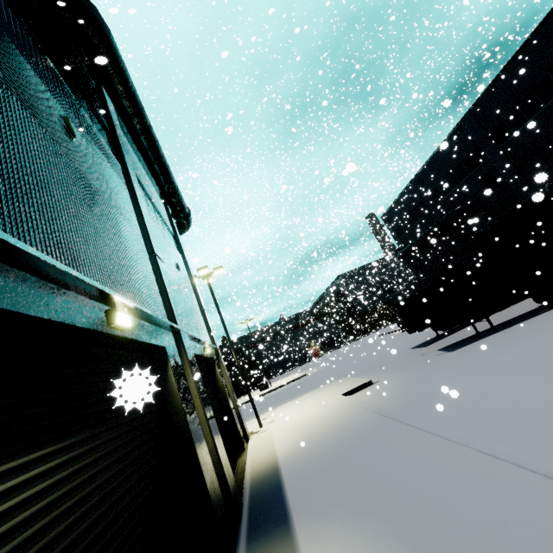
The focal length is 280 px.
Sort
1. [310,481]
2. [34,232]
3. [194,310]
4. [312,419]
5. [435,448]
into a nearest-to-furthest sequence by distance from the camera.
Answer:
[34,232]
[435,448]
[310,481]
[312,419]
[194,310]

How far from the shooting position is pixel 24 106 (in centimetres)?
418

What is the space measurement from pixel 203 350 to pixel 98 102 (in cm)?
1007

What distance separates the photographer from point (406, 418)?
26.7ft

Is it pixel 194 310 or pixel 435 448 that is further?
pixel 194 310

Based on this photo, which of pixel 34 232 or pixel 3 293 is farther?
pixel 34 232

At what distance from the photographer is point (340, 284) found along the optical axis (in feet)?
226

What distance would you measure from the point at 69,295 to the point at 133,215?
5.75 m

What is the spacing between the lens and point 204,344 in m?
11.9

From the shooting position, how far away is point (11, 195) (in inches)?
121

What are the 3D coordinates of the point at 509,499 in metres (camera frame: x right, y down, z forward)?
(3.31, 3.18, 3.93)

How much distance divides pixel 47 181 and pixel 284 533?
7.42 metres

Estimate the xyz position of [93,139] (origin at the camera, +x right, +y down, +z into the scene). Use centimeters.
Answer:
(-482, -361, 730)

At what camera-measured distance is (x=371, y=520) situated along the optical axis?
186 inches

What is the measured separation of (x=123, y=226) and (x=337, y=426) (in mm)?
9713

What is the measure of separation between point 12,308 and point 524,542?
6.08 m

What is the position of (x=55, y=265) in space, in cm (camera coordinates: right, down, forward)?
(-234, -11, 293)

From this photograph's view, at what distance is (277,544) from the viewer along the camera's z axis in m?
5.16

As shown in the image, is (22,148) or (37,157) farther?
(37,157)

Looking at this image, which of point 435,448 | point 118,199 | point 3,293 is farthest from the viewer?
point 118,199

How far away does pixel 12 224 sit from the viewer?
2920mm

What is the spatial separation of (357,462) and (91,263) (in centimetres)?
738

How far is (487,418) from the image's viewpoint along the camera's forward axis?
6.84 meters
